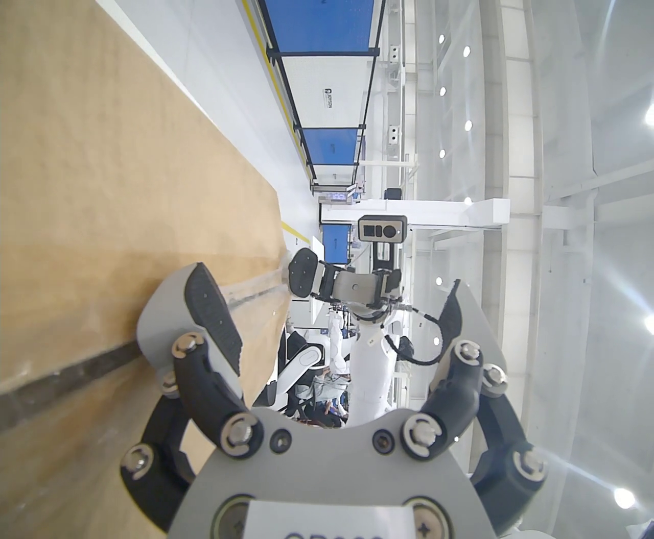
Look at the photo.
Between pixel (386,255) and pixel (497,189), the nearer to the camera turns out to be pixel (386,255).
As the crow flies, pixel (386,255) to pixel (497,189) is 546 centimeters.
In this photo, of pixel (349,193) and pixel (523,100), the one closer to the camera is pixel (523,100).
